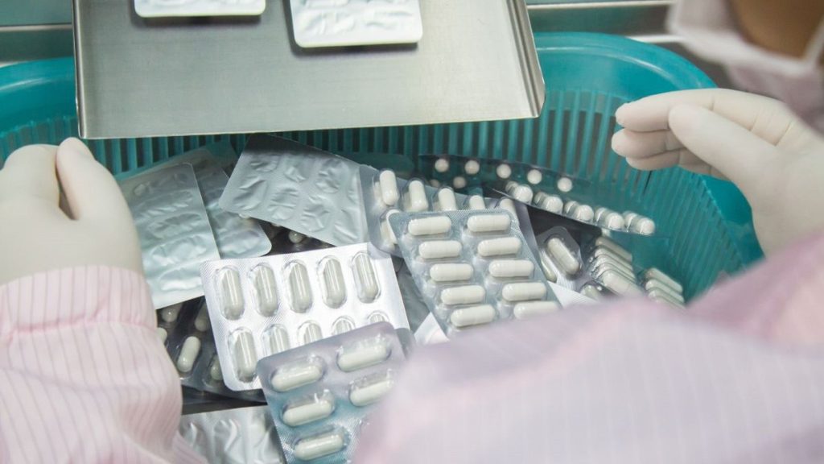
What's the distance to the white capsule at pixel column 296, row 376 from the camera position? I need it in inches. 20.2
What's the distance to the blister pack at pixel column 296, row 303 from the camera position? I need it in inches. 21.7
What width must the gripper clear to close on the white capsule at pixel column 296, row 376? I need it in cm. 0.9
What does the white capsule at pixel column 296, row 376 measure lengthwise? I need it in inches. 0.9
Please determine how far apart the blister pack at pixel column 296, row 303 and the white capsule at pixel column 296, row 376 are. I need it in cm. 4.9
